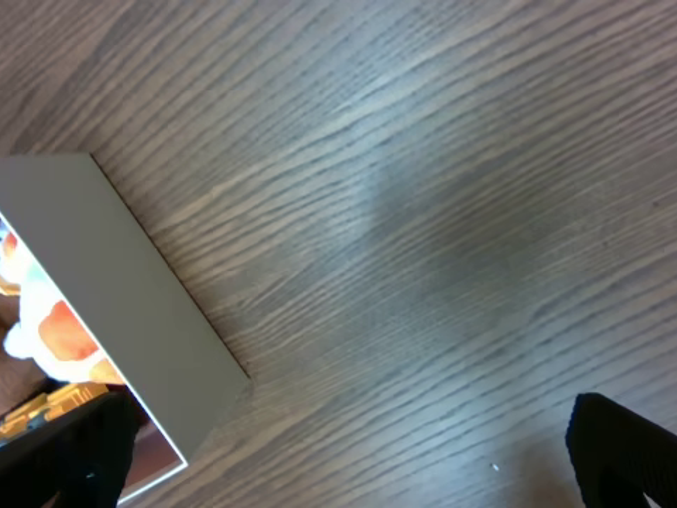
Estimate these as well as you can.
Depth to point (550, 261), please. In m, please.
0.273 m
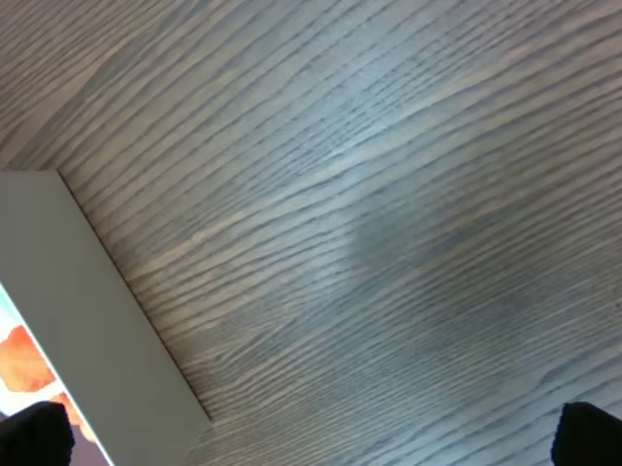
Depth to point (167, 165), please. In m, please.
0.312 m
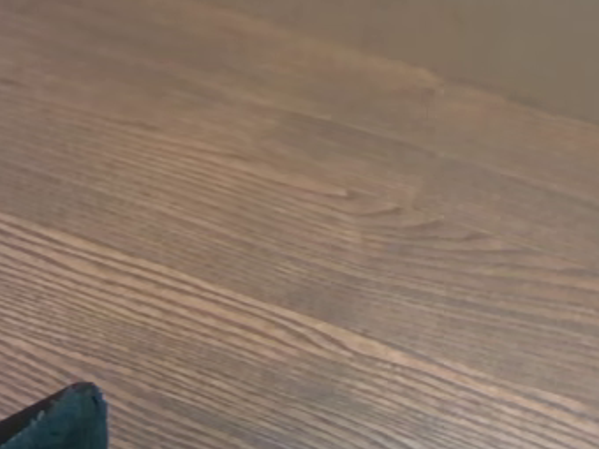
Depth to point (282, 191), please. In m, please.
0.395 m
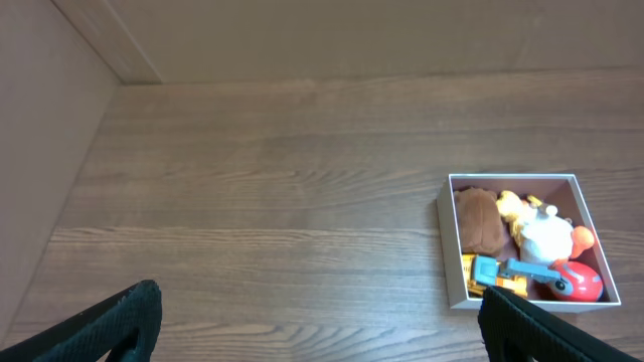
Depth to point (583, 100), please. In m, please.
0.672 m
